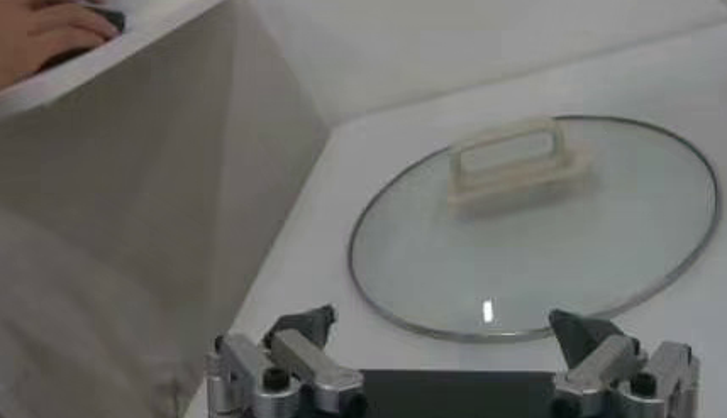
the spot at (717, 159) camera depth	0.384 metres
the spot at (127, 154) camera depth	0.818 metres
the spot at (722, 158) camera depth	0.384 metres
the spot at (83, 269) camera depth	0.957 metres
